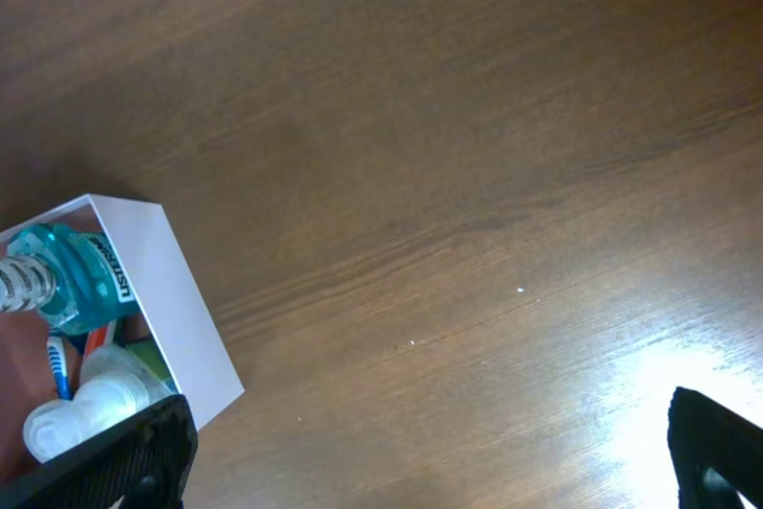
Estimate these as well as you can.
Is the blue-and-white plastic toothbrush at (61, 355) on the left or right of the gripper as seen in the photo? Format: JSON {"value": "left"}
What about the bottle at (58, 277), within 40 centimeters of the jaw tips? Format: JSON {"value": true}
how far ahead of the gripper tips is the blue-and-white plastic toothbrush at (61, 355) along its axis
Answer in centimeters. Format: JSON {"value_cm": 20.4}
